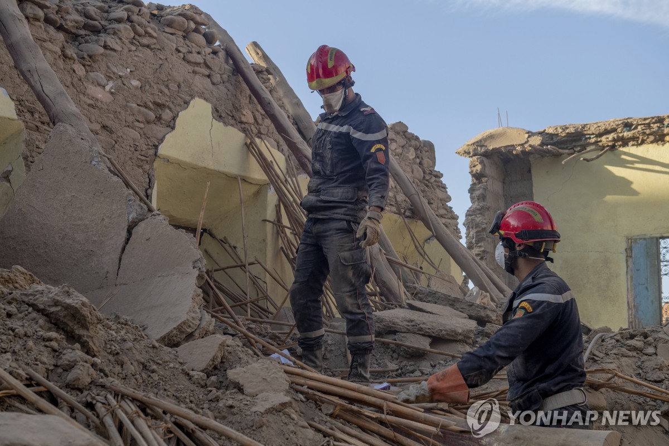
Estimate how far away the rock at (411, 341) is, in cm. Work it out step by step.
Opposite edges: (394, 338), (431, 341)
Physical size ≈ 24.9 cm
Size in pixels = sqrt((431 - 394)^2 + (341 - 338)^2) = 37 px
Focal length ≈ 670 px
Depth = focal length * physical size / size in pixels = 670 * 24.9 / 37 = 450.9 cm
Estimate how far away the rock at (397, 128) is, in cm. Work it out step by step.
Opposite edges: (389, 130), (407, 126)
Physical size ≈ 25.3 cm
Size in pixels = sqrt((407 - 389)^2 + (130 - 126)^2) = 18 px
Depth = focal length * physical size / size in pixels = 670 * 25.3 / 18 = 941.7 cm
